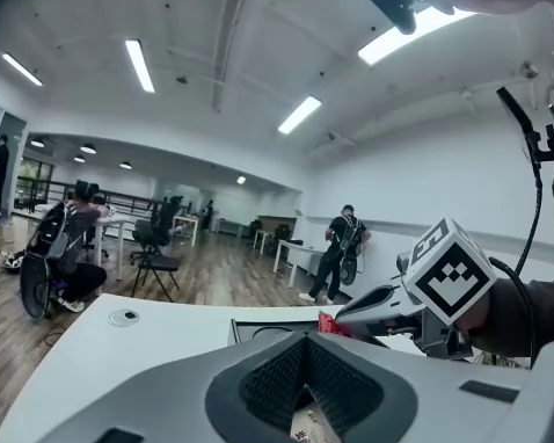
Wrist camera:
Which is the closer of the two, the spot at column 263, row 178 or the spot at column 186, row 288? spot at column 186, row 288
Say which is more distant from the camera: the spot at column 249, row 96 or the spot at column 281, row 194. spot at column 281, row 194
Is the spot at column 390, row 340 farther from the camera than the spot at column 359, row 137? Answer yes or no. no
